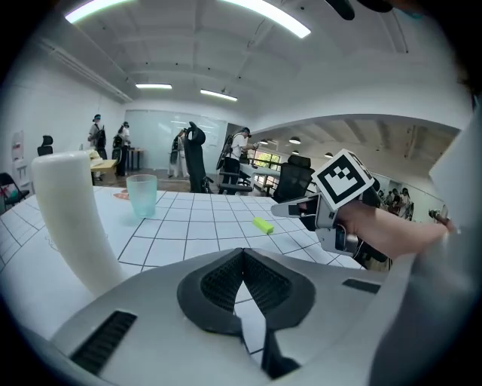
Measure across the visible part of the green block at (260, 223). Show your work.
Real size ≈ 7.0 cm
Edge pixels: (254, 217), (272, 233)
Size in the image = √((272 - 254)² + (233 - 217)²) = 24 px
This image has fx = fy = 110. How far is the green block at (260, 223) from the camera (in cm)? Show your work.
Depth = focal length · real size / size in the image = 110 · 7.0 / 24 = 32.1 cm
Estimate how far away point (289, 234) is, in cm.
30.8
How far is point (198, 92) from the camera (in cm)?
351.7
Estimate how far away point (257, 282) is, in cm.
8.1
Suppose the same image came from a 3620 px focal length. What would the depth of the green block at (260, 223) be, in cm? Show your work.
Depth = focal length · real size / size in the image = 3620 · 7.0 / 24 = 1055.8 cm
